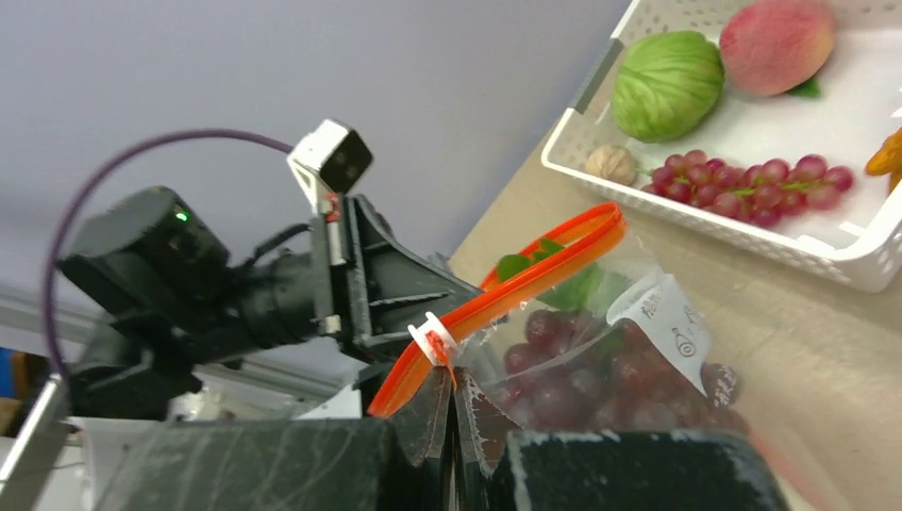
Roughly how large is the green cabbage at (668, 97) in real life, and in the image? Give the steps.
Actual span ≈ 9.1 cm
Opposite edges: (660, 34), (674, 138)
Span in the image = √((674 - 660)² + (138 - 34)²) = 105 px
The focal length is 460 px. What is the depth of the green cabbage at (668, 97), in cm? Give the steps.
Distance from the camera = focal length · actual span / span in the image = 460 · 9.1 / 105 = 39.9 cm
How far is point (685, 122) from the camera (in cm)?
40.6
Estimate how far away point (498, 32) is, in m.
0.565
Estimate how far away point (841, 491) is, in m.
0.268
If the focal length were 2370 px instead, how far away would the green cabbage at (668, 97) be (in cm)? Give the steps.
Distance from the camera = focal length · actual span / span in the image = 2370 · 9.1 / 105 = 205.4 cm
